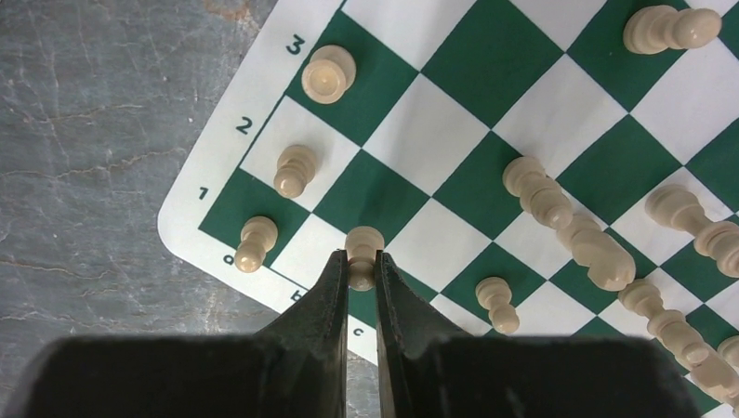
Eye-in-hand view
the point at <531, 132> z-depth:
16.1cm
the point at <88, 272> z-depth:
19.4cm
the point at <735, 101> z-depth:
15.5cm
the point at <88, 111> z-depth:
16.0cm
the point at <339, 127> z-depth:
16.1cm
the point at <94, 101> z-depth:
15.8cm
